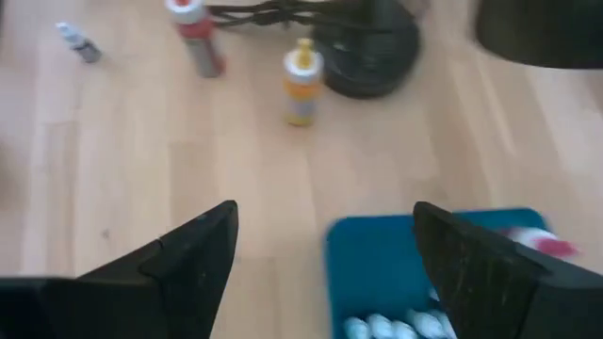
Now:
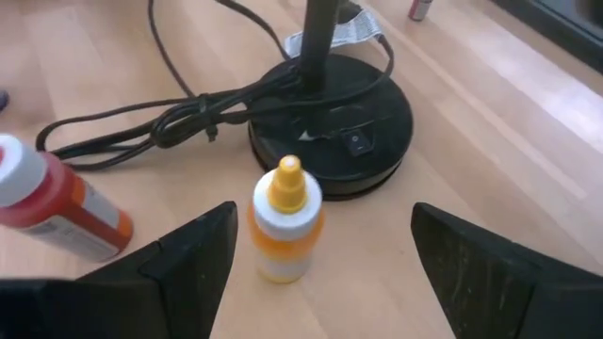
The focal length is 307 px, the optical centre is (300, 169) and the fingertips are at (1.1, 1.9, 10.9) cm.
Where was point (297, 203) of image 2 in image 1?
[308, 63]
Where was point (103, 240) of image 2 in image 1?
[212, 63]
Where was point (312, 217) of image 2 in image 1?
[315, 73]
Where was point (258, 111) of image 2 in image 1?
[318, 20]
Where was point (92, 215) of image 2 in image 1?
[211, 45]
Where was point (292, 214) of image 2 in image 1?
[305, 69]
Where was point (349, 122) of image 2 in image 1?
[375, 49]
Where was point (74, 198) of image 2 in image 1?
[207, 34]
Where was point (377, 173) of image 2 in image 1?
[376, 85]
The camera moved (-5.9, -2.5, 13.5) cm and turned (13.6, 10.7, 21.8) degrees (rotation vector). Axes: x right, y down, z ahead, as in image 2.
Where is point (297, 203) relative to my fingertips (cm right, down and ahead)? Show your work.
Match in image 1: (308, 63)
Lens distortion: small
With the camera's turn undone = (308, 63) rotated by (-13.6, -10.7, -21.8) degrees = (227, 152)
Parallax in x = 227 - 297 = -70 px
Pixels from centre = 227 - 300 = -73 px
Depth = (focal length * move right - pixels from centre * move ahead) / parallax = (307 * (-5.9) - (-73) * 13.5) / (-70) = (-1811.3 - (-985.5)) / (-70) = -825.8 / (-70) = 11.8 cm
Right of the camera = (x - centre x) * depth / focal length = (297 - 300) * 11.8 / 307 = -0.1 cm
Down from the camera = (y - centre y) * depth / focal length = (203 - 169) * 11.8 / 307 = 1.3 cm
Offset = (right, down, depth) - fingertips = (-0.1, 1.3, 11.8) - (1.1, 1.9, 10.9) = (-1.2, -0.6, 0.9) cm
Between the fingers? maybe
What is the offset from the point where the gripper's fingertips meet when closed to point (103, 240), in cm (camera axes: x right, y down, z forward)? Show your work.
Match in image 1: (212, 63)
Lens distortion: small
With the camera's turn undone = (212, 63) rotated by (-13.6, -10.7, -21.8) degrees = (130, 185)
Parallax in y = 185 - 240 = -55 px
Pixels from centre = 185 - 169 = 16 px
Depth = (focal length * move down - pixels from centre * move ahead) / parallax = (307 * (-2.5) - 16 * 13.5) / (-55) = (-767.5 - 216) / (-55) = -983.5 / (-55) = 17.9 cm
Right of the camera ≈ -11.7 cm
Down from the camera ≈ 4.2 cm
Offset = (right, down, depth) - fingertips = (-11.7, 4.2, 17.9) - (1.1, 1.9, 10.9) = (-12.8, 2.3, 7.0) cm
Between the fingers? no
